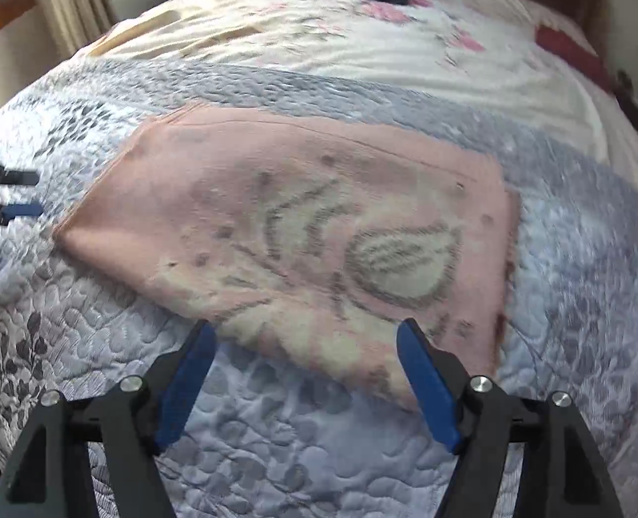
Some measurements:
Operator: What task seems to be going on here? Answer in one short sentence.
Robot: A gripper seems to be folding or handling a pink cloth on a bed.
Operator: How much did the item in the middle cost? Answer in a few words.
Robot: Can't tell from the photo.
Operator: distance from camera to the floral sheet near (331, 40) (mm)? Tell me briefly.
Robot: It's 523 millimeters away.
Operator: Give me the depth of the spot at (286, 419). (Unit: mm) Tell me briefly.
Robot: Around 187 millimeters.
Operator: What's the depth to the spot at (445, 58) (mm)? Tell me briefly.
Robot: About 491 millimeters from the camera.
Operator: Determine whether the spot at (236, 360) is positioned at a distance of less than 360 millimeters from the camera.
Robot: Yes
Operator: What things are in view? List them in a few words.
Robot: Pink patterned cloth, silvery-blue quilt, white floral sheet, black-and-blue gripper fingers
